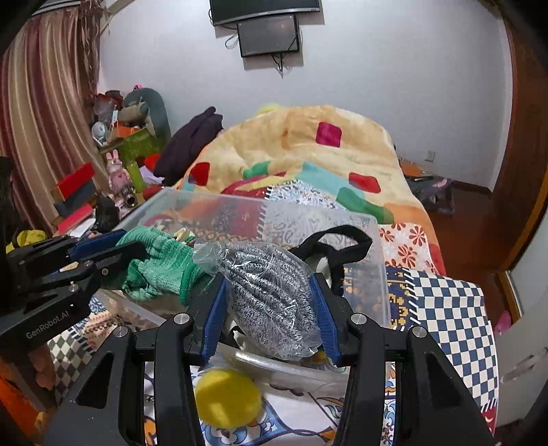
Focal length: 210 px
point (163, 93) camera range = 1372 mm
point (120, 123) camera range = 1296 mm
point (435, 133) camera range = 1129 mm
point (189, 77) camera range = 1272 mm
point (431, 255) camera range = 306 mm
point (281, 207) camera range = 224 mm
